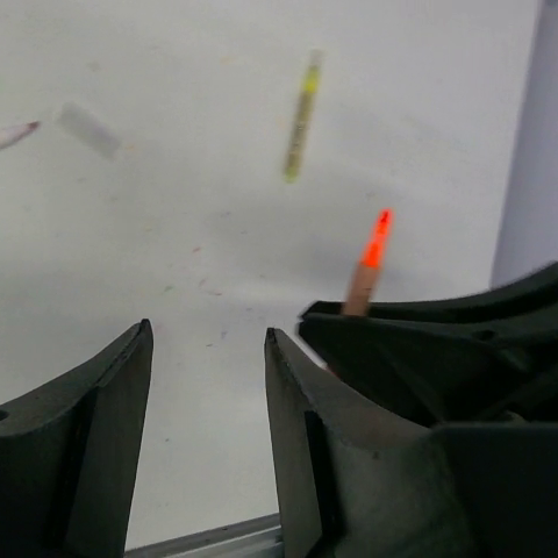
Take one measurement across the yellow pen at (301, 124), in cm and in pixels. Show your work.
Real size ≈ 12.5 cm
Edges: (289, 181), (318, 50)
Apparent size = √((318 - 289)² + (181 - 50)²) = 134 px
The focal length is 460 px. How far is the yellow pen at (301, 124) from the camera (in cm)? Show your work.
Distance = focal length × real size / apparent size = 460 × 12.5 / 134 = 42.9 cm
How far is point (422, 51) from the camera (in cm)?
50.2
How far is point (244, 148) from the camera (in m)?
0.380
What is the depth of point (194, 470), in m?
0.394
